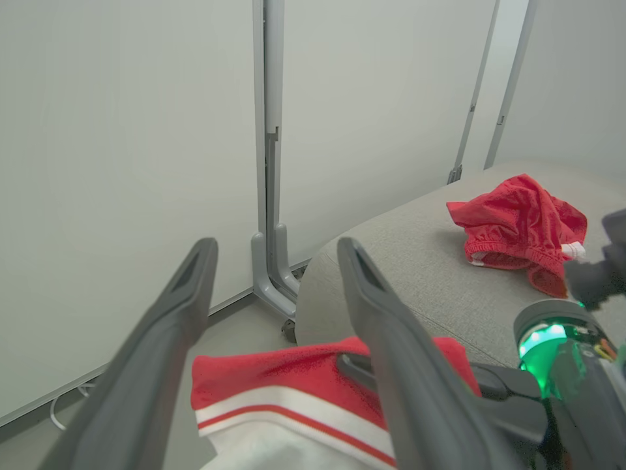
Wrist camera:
Query: Compute the depth of the point at (476, 164) in camera coordinates. Report lengths in centimetres. No need to be exact.
Result: Approx. 153 cm.
Query: Tell which is farther away: the point at (110, 149) or the point at (417, 15).
Result: The point at (417, 15).
Query: Give the depth of the point at (150, 241) relative to the camera. Report lengths in centimetres. No need to be exact.
Result: Approx. 61 cm.
Query: From the camera's point of view, is the point at (284, 301) more than 170 cm away? Reply YES or NO.
Result: NO.
Query: How far does the point at (222, 109) lie from the point of view of this shot? Report lengths in centimetres. No need to be exact.
Result: Approx. 62 cm.
Query: Tell me how far into the scene the point at (605, 281) sits, measured from the camera. Report lengths in centimetres. No need to be exact.
Result: Approx. 10 cm.
